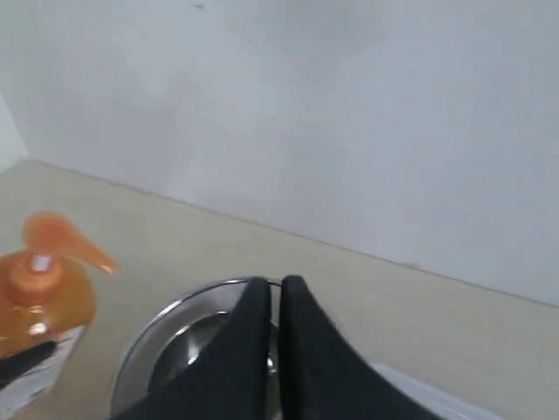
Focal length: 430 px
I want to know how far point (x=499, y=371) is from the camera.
Approx. 17.7 in.
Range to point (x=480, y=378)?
Approx. 17.6 in.
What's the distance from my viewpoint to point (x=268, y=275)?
Approx. 23.4 in.
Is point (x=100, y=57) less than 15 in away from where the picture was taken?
No.
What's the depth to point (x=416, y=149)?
Approx. 18.7 in.
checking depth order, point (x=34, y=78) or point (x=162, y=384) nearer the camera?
Point (x=162, y=384).
